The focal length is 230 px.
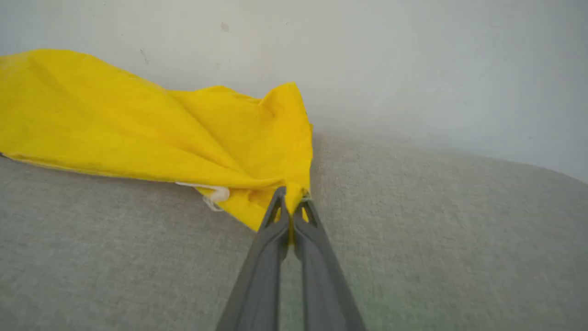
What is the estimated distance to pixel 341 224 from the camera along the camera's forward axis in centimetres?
13.8

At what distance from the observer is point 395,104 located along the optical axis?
284 millimetres

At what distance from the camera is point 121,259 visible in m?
0.112

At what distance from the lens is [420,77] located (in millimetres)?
257

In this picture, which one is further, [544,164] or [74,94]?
[544,164]

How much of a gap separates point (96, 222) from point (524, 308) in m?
0.236

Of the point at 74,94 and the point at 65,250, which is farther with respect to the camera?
the point at 74,94

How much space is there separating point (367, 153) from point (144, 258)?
168 mm

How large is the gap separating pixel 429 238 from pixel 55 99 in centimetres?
26.8

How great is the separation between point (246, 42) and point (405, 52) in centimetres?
17.8

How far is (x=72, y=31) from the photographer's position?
0.282m

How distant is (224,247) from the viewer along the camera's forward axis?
12.1 cm

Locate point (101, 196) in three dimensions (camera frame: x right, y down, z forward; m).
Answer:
(-0.118, 0.020, 0.137)

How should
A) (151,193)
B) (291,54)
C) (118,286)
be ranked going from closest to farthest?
(118,286) → (151,193) → (291,54)

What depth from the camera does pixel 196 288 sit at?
10.6 cm

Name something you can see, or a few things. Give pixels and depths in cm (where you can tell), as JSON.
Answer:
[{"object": "pale wall", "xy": [413, 68], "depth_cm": 25.2}, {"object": "garment", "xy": [138, 128]}]

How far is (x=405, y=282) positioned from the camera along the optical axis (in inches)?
4.54

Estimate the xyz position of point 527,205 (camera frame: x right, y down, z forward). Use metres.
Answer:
(0.178, 0.031, 0.165)
